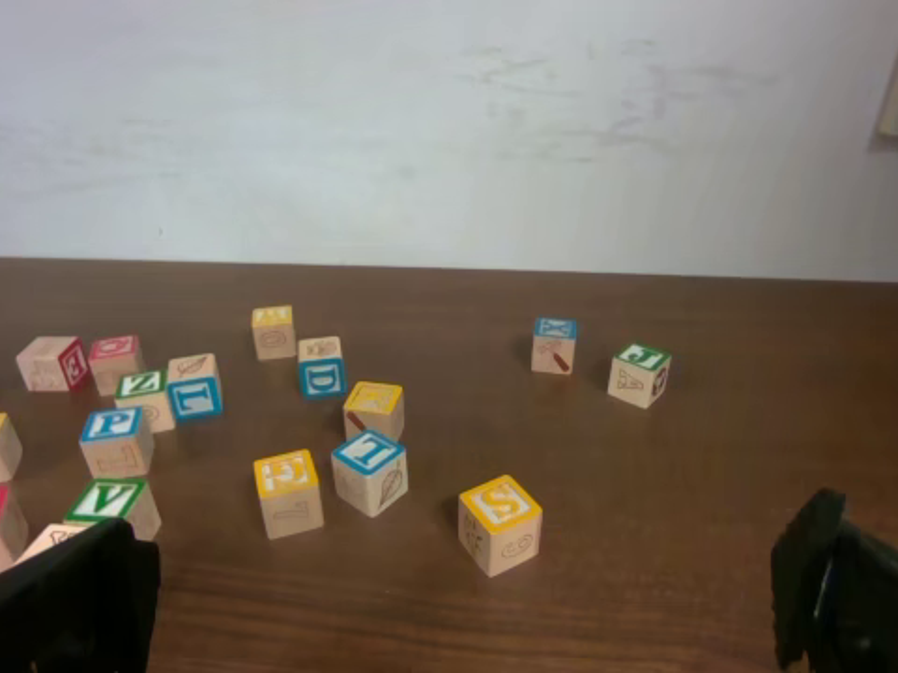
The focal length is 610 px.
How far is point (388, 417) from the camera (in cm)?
37.5
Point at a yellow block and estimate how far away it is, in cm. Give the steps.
Pixel: (498, 501)
Edge pixels: (476, 515), (526, 493)
Span in the image = sqrt((526 - 476)**2 + (515 - 493)**2) = 55 px
Physical span ~ 2.9 cm
Distance = focal length * physical span / span in the image = 610 * 2.9 / 55 = 32.2 cm
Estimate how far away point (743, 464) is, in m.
0.373
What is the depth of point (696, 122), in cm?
55.8
